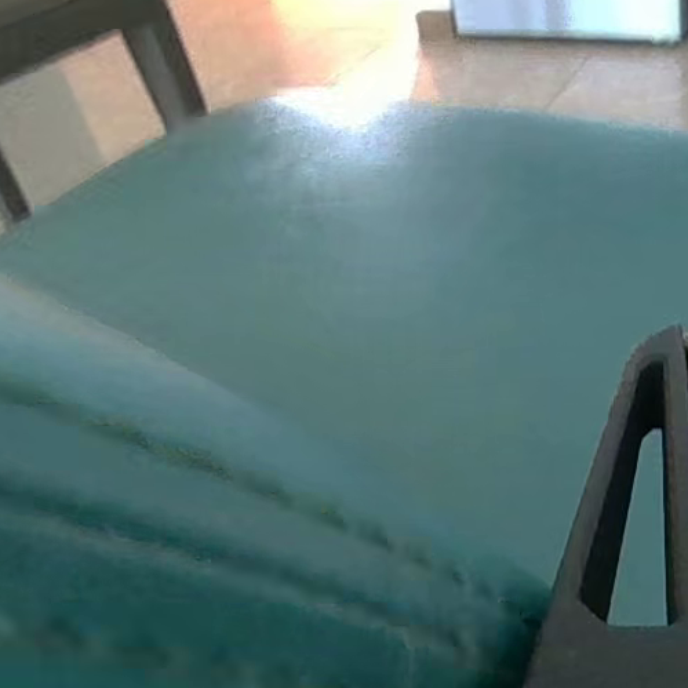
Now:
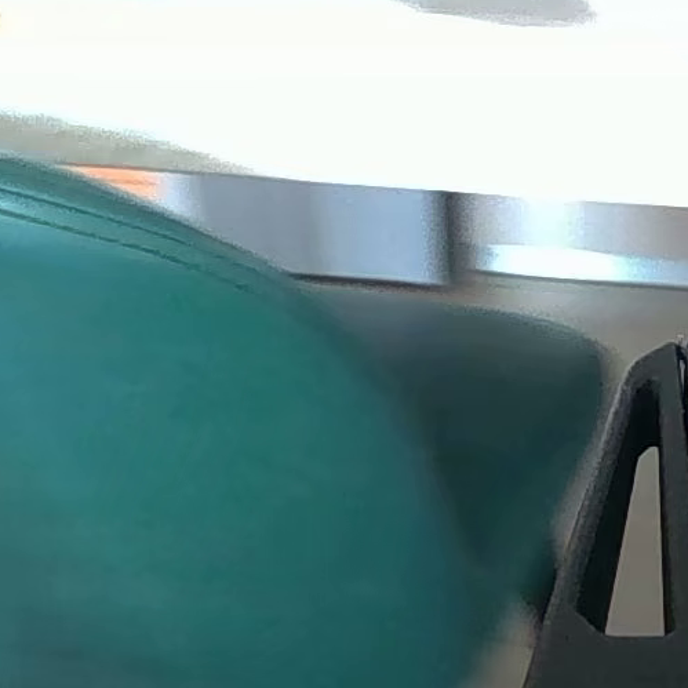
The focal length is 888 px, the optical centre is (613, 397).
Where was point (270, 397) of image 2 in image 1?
out of view
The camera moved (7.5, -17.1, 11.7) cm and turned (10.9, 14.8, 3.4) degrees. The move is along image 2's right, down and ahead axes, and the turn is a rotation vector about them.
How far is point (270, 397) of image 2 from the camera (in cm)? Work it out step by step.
Same point in image 1: out of view, so can't triangulate
Estimated depth ≈ 26.1 cm
